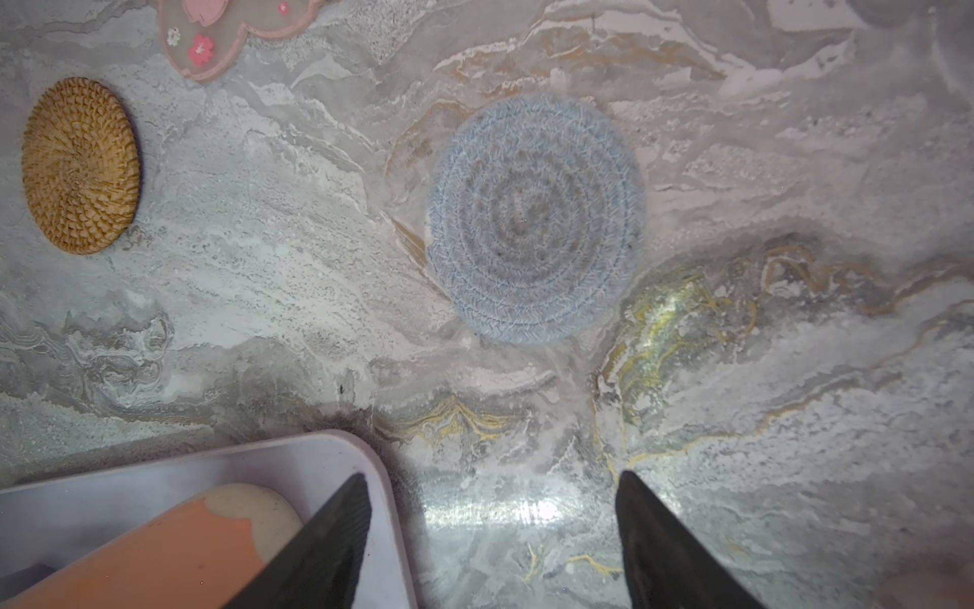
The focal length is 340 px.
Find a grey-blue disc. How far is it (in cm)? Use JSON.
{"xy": [535, 218], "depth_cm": 16.5}
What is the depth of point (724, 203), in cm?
14.7
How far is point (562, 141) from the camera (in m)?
0.157
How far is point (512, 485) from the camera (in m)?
0.174
